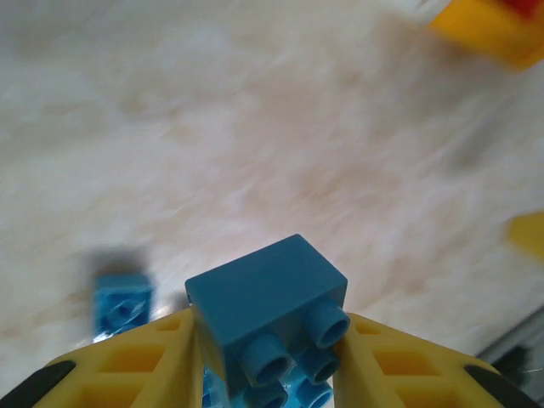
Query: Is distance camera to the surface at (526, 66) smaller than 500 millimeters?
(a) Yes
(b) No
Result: a
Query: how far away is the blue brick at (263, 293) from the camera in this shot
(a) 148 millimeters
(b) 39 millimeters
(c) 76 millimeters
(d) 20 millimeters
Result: c
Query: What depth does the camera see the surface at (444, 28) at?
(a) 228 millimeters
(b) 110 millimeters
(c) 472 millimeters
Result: a
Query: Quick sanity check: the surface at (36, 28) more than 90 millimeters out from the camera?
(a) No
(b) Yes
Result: b
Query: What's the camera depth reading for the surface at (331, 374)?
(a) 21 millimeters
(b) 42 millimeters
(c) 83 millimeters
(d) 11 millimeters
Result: c
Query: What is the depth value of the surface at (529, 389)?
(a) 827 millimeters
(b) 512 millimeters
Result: b
